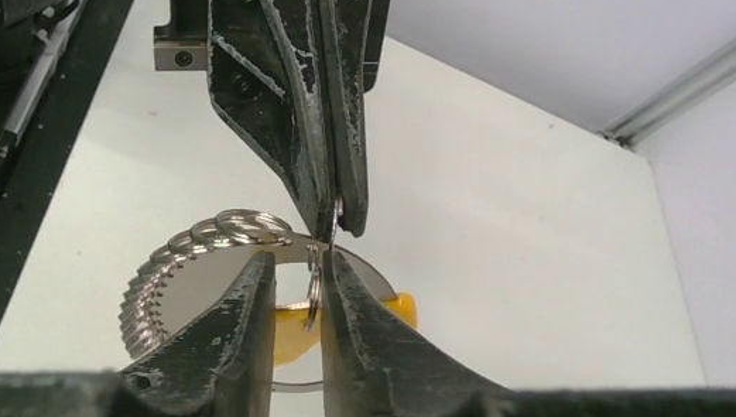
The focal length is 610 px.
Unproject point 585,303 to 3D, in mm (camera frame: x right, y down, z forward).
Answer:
(228, 100, 673)

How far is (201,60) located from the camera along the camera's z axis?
20.4 centimetres

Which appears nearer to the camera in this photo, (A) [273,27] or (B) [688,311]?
(A) [273,27]

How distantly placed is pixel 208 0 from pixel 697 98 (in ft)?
2.687

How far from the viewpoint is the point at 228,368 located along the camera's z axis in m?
0.079

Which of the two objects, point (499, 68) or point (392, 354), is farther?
point (499, 68)

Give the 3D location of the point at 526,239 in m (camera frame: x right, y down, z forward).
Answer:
(0.167, 0.033, 0.673)

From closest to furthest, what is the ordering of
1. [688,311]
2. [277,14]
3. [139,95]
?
[277,14] → [139,95] → [688,311]

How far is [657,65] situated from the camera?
0.834 metres

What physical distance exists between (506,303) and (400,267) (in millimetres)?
122

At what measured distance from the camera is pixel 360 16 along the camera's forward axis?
0.532 feet

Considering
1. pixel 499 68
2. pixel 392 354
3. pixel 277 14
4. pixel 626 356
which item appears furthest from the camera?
pixel 499 68

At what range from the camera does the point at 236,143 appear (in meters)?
0.533

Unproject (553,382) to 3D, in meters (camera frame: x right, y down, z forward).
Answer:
(0.173, 0.164, 0.597)

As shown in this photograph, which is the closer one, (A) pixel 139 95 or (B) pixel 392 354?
(B) pixel 392 354

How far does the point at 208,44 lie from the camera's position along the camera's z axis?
188mm

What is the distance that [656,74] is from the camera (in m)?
0.846

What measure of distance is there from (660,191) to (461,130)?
325 millimetres

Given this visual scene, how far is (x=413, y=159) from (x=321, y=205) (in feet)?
1.630

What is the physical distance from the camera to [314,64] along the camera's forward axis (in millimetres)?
156

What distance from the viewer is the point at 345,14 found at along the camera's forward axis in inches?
6.31

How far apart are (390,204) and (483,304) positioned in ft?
0.427

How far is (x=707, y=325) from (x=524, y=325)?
0.265 m
